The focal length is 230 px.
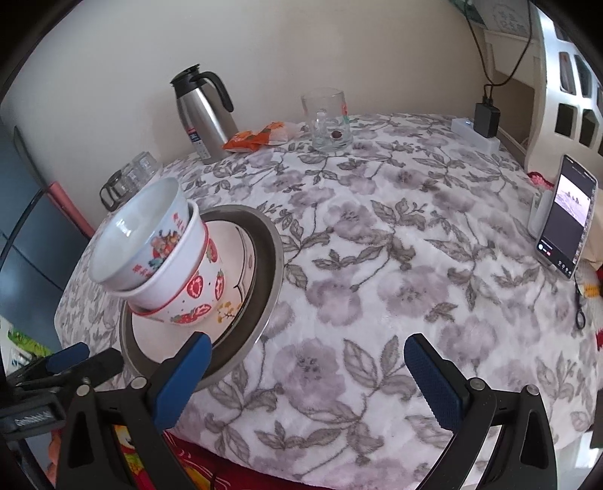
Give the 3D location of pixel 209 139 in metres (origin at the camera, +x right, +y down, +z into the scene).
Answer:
(-0.241, -0.314, 0.480)

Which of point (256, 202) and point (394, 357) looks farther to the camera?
point (256, 202)

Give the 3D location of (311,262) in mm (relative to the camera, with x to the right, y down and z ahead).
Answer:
(6, -3, 270)

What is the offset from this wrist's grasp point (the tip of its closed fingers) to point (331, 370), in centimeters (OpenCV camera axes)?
(2.2, 5.9, 6.7)

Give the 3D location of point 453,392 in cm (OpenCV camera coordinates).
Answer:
(5.2, 4.5, 6.0)

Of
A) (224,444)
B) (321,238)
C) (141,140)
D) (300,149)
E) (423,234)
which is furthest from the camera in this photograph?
(141,140)

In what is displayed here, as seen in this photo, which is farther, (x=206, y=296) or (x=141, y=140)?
(x=141, y=140)

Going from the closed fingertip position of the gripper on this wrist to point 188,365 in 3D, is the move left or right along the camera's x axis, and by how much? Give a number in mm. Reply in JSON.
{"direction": "left", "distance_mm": 50}

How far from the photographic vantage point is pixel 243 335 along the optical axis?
0.568 ft

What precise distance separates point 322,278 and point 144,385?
21.1 cm

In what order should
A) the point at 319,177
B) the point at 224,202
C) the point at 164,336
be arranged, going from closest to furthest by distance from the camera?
the point at 164,336
the point at 319,177
the point at 224,202

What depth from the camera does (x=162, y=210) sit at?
184 millimetres

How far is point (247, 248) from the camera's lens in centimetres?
24.0

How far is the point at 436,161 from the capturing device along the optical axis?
0.321 meters

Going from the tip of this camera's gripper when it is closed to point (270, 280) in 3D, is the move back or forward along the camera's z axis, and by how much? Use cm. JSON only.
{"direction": "forward", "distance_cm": 6.8}

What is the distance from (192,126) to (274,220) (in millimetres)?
385

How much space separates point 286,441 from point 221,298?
157mm

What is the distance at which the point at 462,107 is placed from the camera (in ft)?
1.338

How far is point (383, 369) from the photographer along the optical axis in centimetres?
18.4

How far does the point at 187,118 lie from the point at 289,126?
261mm

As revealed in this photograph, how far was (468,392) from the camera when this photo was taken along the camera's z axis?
0.187ft

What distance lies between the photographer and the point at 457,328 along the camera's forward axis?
182 millimetres

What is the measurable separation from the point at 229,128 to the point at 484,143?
58.7 centimetres

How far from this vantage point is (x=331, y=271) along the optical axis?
256 mm

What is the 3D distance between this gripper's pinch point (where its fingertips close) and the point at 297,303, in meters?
0.116

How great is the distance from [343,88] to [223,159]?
0.367 meters

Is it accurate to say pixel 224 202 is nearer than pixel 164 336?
No
